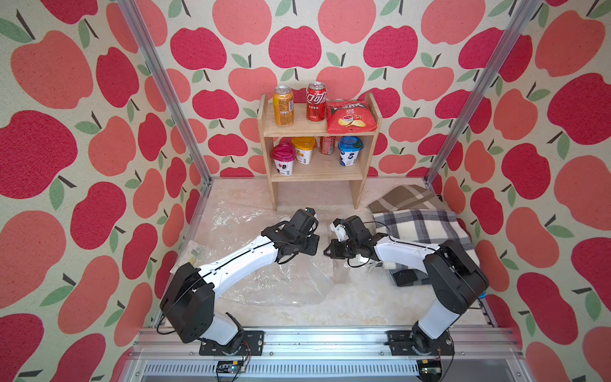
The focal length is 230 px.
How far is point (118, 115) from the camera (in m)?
0.675
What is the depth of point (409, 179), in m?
1.264
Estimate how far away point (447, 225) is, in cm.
95.2
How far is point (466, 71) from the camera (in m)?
0.873
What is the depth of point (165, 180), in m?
0.905
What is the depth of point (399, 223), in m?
0.951
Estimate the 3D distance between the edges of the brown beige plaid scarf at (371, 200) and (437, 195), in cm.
29.9
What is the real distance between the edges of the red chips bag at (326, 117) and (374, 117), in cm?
16.0
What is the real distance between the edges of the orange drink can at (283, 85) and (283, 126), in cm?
12.4
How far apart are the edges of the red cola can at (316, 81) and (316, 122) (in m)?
0.125
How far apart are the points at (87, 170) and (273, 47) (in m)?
0.675
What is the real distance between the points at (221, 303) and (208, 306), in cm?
46.0
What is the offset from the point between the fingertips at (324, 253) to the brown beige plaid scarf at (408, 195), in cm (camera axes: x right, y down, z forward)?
41.3, -22.7, 18.6
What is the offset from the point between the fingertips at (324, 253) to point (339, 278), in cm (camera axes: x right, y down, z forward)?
5.6, 9.5, -1.3
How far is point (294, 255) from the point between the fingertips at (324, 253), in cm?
21.4
